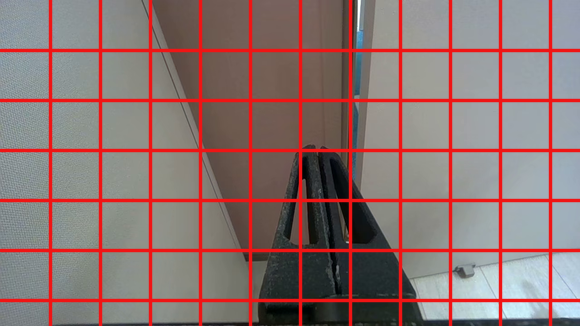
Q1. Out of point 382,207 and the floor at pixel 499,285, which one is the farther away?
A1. The floor at pixel 499,285.

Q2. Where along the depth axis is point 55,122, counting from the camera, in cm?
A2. About 25.9 centimeters.

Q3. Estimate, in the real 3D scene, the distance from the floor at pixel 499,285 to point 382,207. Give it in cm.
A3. About 48.5 centimeters.

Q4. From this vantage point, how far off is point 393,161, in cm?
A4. About 55.7 centimeters.

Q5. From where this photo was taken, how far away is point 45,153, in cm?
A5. About 24.5 centimeters.

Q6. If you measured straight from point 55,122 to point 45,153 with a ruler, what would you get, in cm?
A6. About 3.1 centimeters.

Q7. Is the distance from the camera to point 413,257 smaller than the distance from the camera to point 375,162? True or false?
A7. False.

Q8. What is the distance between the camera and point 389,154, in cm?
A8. About 54.7 centimeters.

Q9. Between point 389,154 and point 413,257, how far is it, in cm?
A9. About 38.8 centimeters.

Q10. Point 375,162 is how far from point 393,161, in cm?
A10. About 3.4 centimeters.

